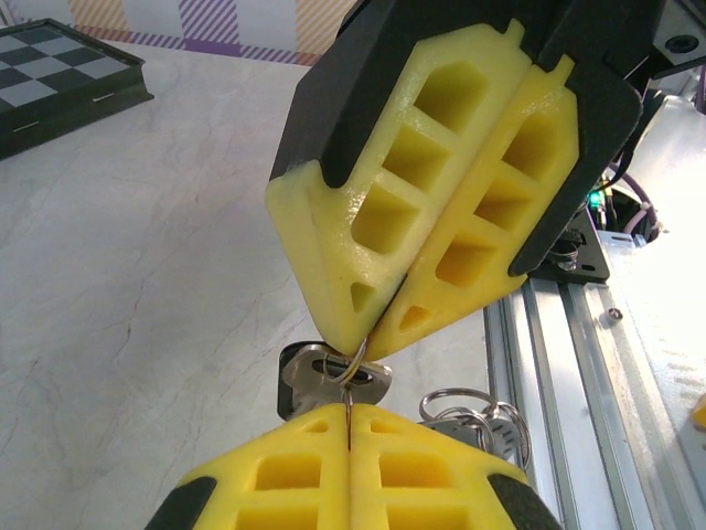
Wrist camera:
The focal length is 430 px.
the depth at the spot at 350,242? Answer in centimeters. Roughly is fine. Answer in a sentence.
The distance from the camera to the spot at 350,242 is 7 centimeters.
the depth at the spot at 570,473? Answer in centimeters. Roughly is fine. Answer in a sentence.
The distance from the camera to the spot at 570,473 is 24 centimeters.
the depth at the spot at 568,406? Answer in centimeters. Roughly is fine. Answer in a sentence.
The distance from the camera to the spot at 568,406 is 27 centimeters.
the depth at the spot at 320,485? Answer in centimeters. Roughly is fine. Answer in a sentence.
The distance from the camera to the spot at 320,485 is 6 centimeters.
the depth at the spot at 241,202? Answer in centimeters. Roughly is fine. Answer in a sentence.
The distance from the camera to the spot at 241,202 is 38 centimeters.
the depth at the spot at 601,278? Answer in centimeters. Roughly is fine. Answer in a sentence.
The distance from the camera to the spot at 601,278 is 33 centimeters.
